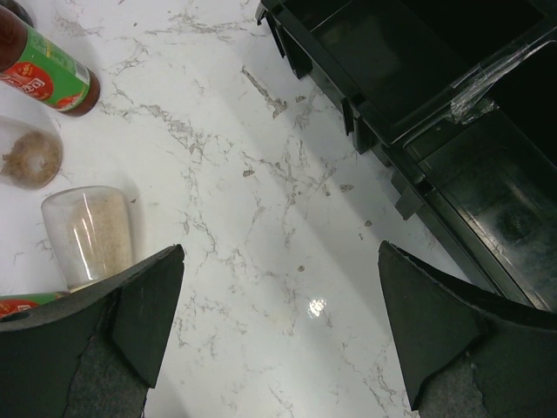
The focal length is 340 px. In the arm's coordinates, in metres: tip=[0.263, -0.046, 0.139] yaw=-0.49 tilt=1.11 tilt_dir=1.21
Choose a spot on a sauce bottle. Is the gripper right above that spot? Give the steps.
Sauce bottle: pixel (36, 67)
Spot straight below the gripper: (322, 266)
Offset right in the image ≈ -0.223 m
Offset up in the image ≈ 0.165 m
Image right, in the arm's axes = (cos(yaw), sin(yaw)) = (cos(-0.49), sin(-0.49)) = (0.882, -0.471)
Image up, in the arm's axes = (-sin(yaw), cos(yaw)) = (0.471, 0.882)
Move = offset right * image right + offset up * image up = -0.223 * (0.882, -0.471) + 0.165 * (0.471, 0.882) = (-0.119, 0.251) m
Goal = tip + move = (0.263, -0.046) + (-0.119, 0.251) = (0.144, 0.205) m
Distance to move = sqrt((-0.119)^2 + 0.251^2) = 0.278 m
Lined up (within 0.02 m)? 0.278 >= 0.02, so no
